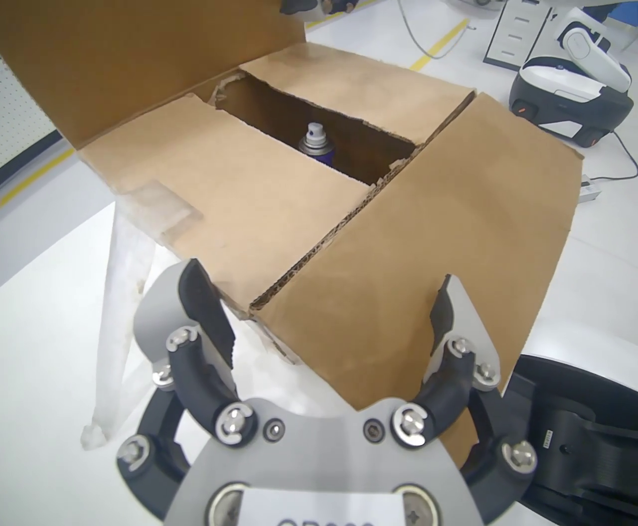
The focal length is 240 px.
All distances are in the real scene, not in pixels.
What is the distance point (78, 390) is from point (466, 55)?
3.445 metres

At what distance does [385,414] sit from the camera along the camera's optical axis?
0.215ft

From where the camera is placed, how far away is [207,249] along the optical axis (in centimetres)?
13.2

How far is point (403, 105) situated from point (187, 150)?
19.6cm

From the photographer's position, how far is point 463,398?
0.071 m

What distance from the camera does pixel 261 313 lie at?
0.117 m

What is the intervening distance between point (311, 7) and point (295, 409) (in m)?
0.413

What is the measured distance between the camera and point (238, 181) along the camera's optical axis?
167 millimetres

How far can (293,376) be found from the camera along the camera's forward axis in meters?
0.248

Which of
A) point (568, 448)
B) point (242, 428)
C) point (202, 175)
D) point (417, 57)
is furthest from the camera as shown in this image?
point (417, 57)

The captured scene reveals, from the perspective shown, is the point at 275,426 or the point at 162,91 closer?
the point at 275,426

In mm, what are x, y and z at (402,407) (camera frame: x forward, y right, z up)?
(66, 22, -41)

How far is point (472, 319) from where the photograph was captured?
0.285ft

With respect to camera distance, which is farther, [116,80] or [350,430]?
[116,80]

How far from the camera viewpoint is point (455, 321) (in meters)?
0.086

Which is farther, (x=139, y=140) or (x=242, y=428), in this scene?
(x=139, y=140)

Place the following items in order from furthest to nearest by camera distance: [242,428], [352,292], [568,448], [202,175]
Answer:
[568,448] > [202,175] > [352,292] > [242,428]

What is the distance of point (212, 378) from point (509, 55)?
10.625 ft

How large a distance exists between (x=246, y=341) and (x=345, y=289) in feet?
0.643

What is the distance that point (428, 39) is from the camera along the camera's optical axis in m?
2.454

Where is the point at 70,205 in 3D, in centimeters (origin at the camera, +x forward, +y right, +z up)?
(123.1, -141.4, 31.9)

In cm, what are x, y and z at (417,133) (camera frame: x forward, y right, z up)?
(19.6, 7.8, 10.9)

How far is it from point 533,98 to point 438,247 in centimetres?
209.1
